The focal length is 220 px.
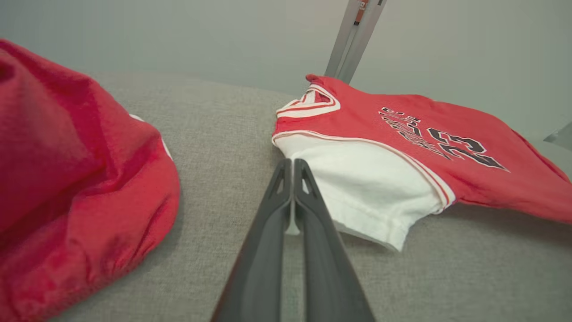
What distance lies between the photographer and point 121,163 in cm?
13.7

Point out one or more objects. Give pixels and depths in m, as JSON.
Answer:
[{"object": "white sleeve", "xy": [366, 188], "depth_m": 0.155}, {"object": "metal post", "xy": [352, 36], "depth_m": 0.554}]

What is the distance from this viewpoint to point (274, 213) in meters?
0.074

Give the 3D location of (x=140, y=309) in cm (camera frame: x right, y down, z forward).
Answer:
(-8.2, 8.8, 11.9)

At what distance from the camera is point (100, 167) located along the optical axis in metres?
0.135

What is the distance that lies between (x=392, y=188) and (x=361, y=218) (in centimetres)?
3.1

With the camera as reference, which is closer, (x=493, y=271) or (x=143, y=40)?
(x=493, y=271)

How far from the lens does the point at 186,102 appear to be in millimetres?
261

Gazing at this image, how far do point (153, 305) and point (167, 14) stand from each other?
0.601 metres

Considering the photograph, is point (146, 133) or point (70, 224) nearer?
point (70, 224)

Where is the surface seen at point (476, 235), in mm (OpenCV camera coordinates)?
(177, 75, 196)

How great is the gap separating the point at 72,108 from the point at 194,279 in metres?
0.129

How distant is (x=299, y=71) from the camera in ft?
2.025

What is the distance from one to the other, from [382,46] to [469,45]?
0.236 meters

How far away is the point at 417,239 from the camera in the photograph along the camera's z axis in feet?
0.597

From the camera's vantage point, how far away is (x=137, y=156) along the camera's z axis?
0.152 m

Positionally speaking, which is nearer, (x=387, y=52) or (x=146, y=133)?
(x=146, y=133)

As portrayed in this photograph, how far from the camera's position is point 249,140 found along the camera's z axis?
22.9 cm
